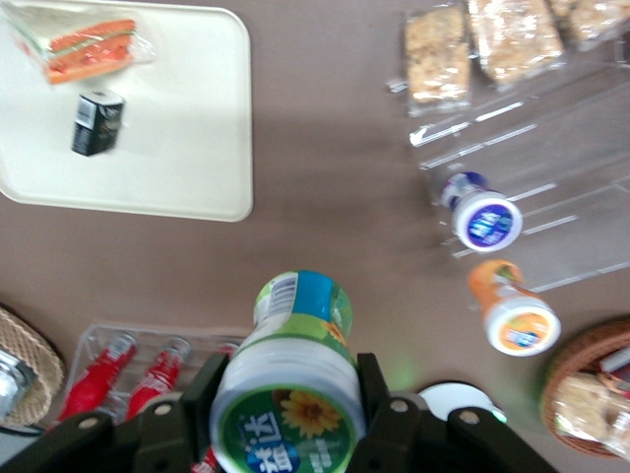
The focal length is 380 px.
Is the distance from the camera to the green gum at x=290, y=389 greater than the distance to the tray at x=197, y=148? No.
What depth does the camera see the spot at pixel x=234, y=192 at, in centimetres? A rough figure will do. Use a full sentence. From the viewpoint of this photo, the spot at pixel x=234, y=192 is 53 cm away.
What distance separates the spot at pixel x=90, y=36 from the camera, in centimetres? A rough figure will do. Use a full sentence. The spot at pixel x=90, y=36 is at a depth of 40 cm.
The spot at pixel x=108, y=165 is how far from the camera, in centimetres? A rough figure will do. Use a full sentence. Looking through the camera, the spot at pixel x=108, y=165 is about 53 cm away.
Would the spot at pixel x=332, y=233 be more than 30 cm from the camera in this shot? Yes.
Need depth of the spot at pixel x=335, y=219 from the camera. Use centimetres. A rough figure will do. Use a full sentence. In this image, the depth of the spot at pixel x=335, y=219 is roughly 54 cm.
